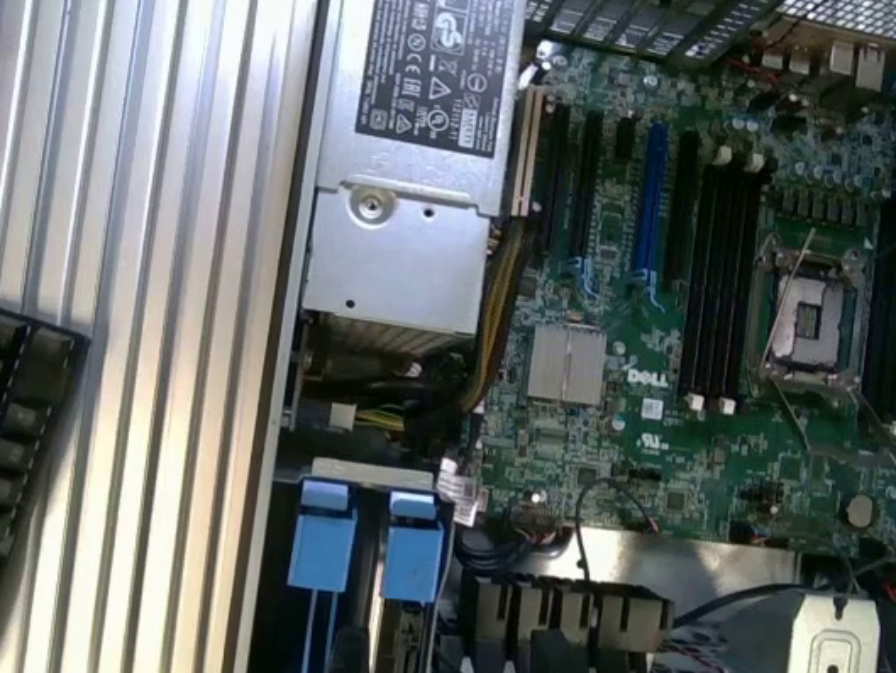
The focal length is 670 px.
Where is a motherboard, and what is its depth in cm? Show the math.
Position in the image: (717, 351)
Edge pixels: (693, 536), (738, 64)
Size in the image = sqrt((738 - 693)^2 + (536 - 64)^2) = 474 px
True size ≈ 28.8 cm
Depth = focal length * true size / size in the image = 670 * 28.8 / 474 = 40.7 cm
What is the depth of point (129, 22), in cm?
38.2
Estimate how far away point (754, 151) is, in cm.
40.0
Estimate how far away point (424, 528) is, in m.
0.244
